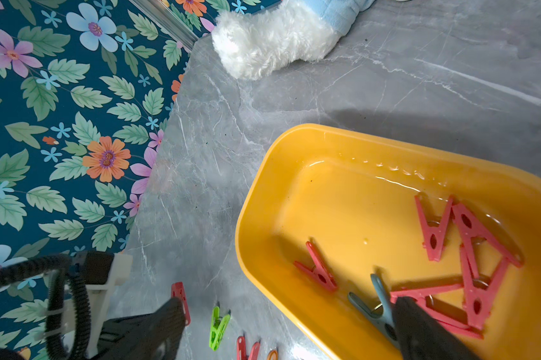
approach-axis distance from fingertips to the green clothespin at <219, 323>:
0.128 meters
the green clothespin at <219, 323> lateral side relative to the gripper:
left
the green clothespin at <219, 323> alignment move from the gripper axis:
left: 0.091 meters / down: 0.211 meters
